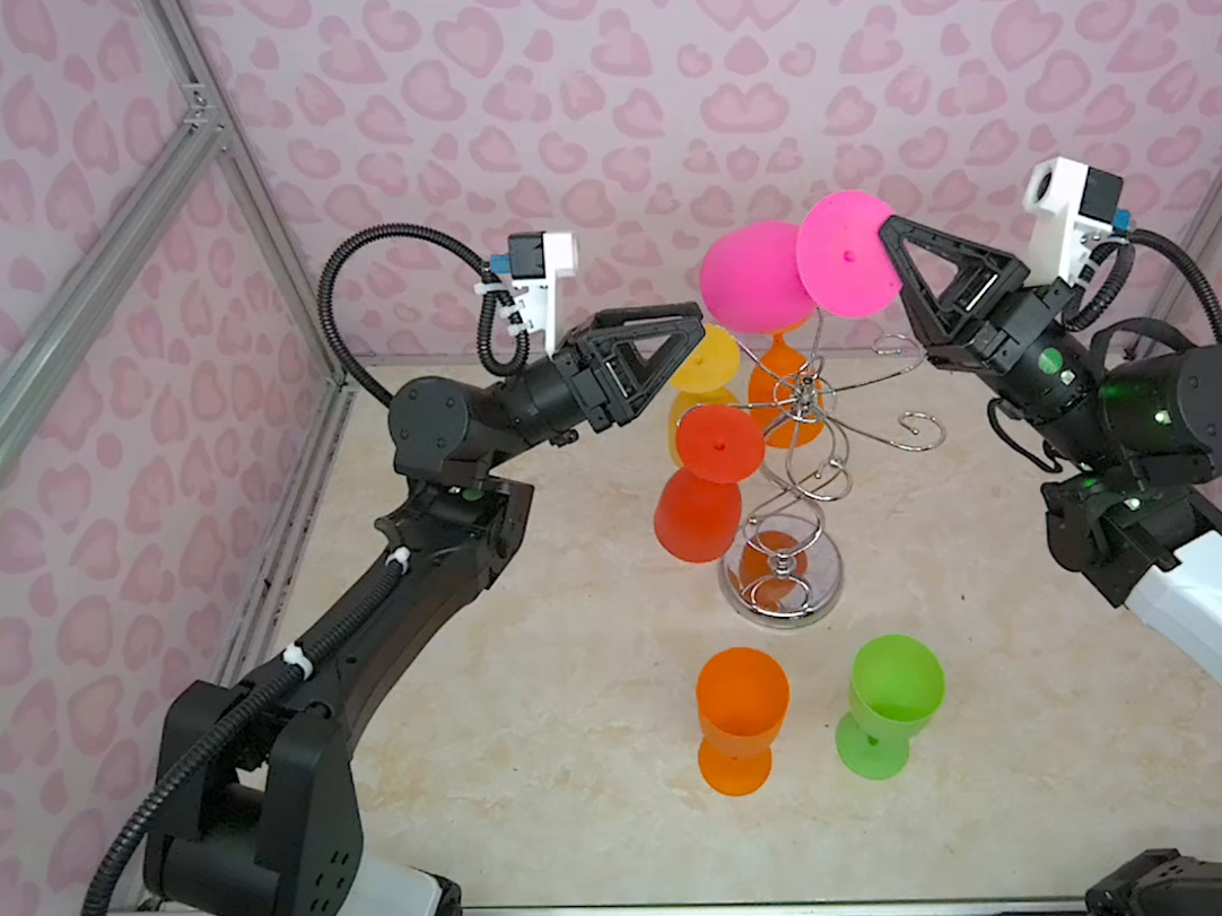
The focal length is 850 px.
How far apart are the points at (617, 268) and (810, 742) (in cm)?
64.9
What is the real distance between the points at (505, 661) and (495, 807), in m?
0.154
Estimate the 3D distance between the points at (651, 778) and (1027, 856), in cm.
37.0
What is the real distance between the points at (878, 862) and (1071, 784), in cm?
21.6
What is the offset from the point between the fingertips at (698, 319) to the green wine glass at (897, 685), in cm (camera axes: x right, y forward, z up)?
18.8, 17.6, -32.3
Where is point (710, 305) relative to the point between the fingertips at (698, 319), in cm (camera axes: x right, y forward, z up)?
1.0, 3.2, 1.5
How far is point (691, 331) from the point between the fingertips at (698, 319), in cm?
3.8
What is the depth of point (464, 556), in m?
0.581
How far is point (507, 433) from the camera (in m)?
0.617
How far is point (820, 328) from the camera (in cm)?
80.6
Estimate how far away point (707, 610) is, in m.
0.977
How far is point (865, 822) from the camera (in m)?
0.829
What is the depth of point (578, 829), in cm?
82.9
